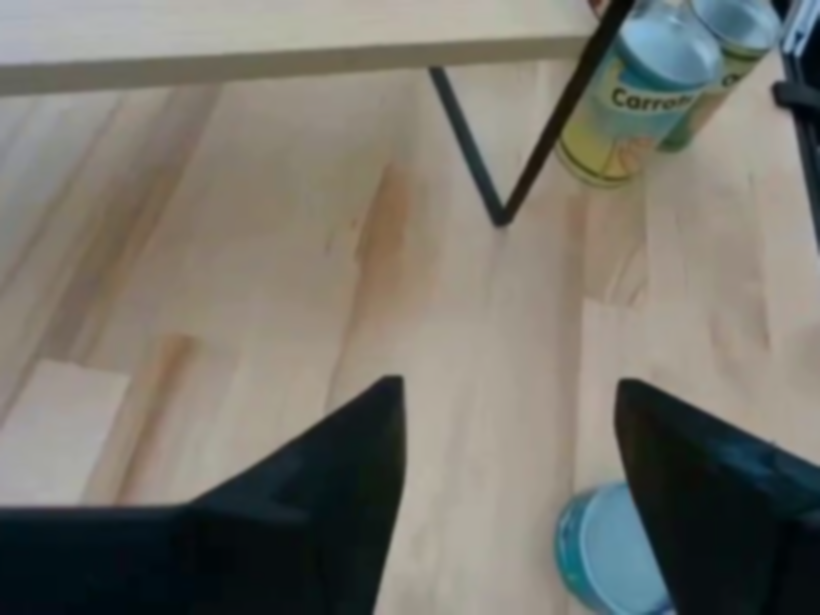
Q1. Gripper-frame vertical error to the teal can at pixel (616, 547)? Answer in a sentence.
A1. On the wrist cam picture, the teal can at pixel (616, 547) is away from where the fingers aim, vertically, by 14.0 cm down.

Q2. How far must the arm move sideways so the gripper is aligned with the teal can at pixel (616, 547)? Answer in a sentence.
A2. Compared with the fingertips, the teal can at pixel (616, 547) sits off to the side by 5.8 cm right.

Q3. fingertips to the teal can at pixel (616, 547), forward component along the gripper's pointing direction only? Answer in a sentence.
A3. The axial distance from the jaws to the teal can at pixel (616, 547) is 11.2 cm.

